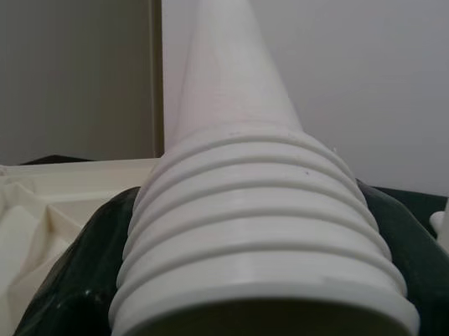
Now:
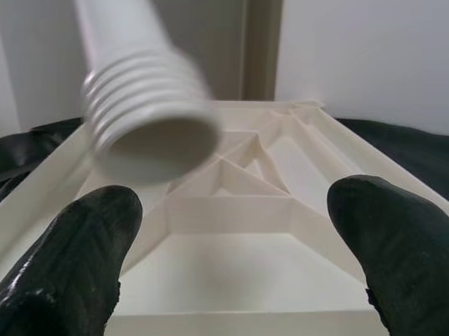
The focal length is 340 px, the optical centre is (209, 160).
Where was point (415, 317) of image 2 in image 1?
on the gripper
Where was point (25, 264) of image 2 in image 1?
on the gripper
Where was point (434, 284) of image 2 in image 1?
on the gripper
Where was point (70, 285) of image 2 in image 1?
on the gripper
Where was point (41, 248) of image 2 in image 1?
on the gripper
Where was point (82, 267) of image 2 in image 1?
on the gripper
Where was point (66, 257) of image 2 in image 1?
on the gripper
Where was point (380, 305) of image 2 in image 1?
on the gripper
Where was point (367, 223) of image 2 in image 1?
on the gripper
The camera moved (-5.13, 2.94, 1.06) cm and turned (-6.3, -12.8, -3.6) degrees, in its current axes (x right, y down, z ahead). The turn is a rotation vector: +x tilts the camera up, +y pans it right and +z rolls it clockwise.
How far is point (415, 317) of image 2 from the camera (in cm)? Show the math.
Match in image 1: it moves with the camera, so can't triangulate
Depth by eye ~ 6.6 cm
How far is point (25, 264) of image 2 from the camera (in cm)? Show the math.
Match in image 1: it moves with the camera, so can't triangulate
Depth by eye ~ 6.2 cm
